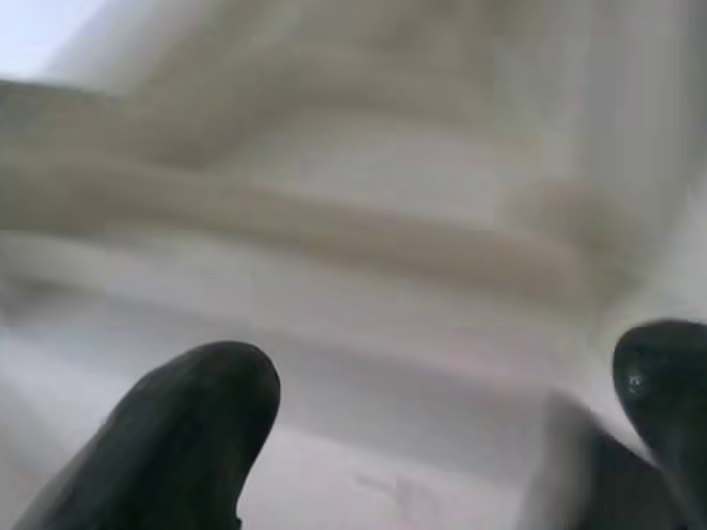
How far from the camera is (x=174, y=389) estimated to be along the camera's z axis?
0.252 feet

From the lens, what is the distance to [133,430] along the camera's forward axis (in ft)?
0.227

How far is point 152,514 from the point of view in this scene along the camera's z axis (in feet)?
0.205

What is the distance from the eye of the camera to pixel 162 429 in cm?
7.0

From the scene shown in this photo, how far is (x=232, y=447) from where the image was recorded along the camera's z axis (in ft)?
0.266

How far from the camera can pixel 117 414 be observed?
74 mm

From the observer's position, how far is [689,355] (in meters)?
0.078

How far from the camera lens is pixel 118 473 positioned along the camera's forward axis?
0.063 m

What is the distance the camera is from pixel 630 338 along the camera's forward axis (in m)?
0.094
